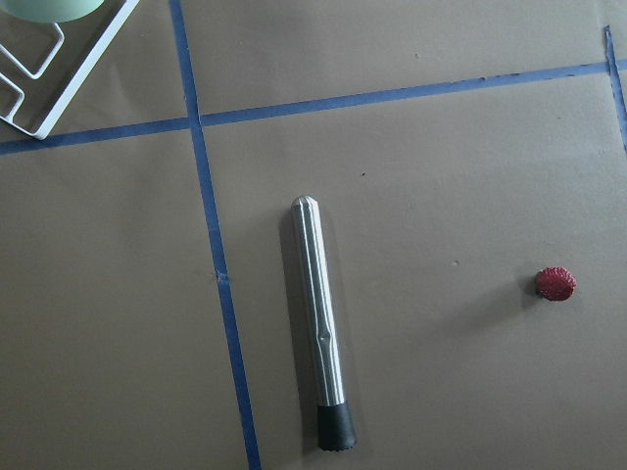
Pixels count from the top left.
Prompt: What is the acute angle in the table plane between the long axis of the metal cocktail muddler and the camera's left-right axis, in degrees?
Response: 84°

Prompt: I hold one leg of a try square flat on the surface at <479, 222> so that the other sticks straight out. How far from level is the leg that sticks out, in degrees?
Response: 90°

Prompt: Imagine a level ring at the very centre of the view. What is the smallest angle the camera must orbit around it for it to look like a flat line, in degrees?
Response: 82°

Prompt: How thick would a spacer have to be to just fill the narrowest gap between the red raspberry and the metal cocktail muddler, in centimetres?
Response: 18.4 centimetres

